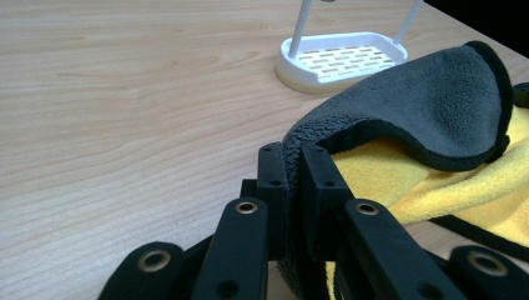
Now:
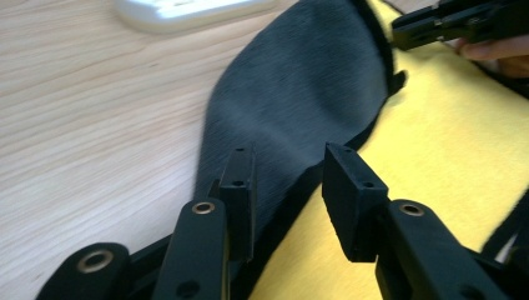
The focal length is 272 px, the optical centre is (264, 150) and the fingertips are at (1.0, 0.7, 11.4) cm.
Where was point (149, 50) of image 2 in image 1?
[306, 106]
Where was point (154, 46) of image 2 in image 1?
[309, 104]
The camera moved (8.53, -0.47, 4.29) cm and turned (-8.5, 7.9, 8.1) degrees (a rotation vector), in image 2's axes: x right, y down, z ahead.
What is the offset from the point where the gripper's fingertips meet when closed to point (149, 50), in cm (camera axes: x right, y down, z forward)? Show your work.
In image 1: (306, 106)
Lens distortion: small
Without the rotation = (306, 106) rotated by (8.5, -7.9, -8.1) degrees = (259, 61)
Shift in x = 259 - 149 = 110 px
Pixels from centre = 259 - 264 = -5 px
Depth = (focal length * move right - pixels from centre * move ahead) / shift = (272 * 8.53 - (-5) * 4.29) / 110 = (2320.16 - (-21.45)) / 110 = 2341.61 / 110 = 21.3 cm
Right of the camera = (x - centre x) * depth / focal length = (149 - 264) * 21.3 / 272 = -9.0 cm
Down from the camera = (y - centre y) * depth / focal length = (50 - 150) * 21.3 / 272 = -7.8 cm
Offset = (right, down, depth) - fingertips = (-9.0, -7.8, 21.3) - (1.0, 0.7, 11.4) = (-10.0, -8.5, 9.9) cm
Between the fingers? no
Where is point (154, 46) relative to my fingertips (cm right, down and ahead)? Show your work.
In image 1: (309, 104)
Lens distortion: small
Without the rotation = (309, 104) rotated by (8.5, -7.9, -8.1) degrees = (262, 59)
Shift in x = 262 - 154 = 108 px
Pixels from centre = 262 - 264 = -2 px
Depth = (focal length * move right - pixels from centre * move ahead) / shift = (272 * 8.53 - (-2) * 4.29) / 108 = (2320.16 - (-8.58)) / 108 = 2328.74 / 108 = 21.6 cm
Right of the camera: about -8.9 cm
Down from the camera: about -8.3 cm
Offset = (right, down, depth) - fingertips = (-8.9, -8.3, 21.6) - (1.0, 0.7, 11.4) = (-9.9, -9.0, 10.2) cm
Between the fingers? no
